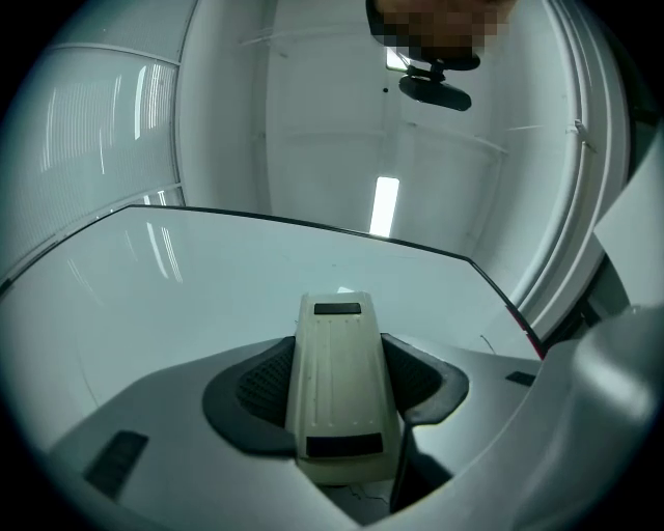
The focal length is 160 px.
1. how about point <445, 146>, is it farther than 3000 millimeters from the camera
no
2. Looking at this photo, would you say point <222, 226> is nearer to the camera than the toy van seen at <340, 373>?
no
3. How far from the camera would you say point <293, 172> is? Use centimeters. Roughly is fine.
167 centimeters
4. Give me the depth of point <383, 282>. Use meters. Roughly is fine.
0.18 meters
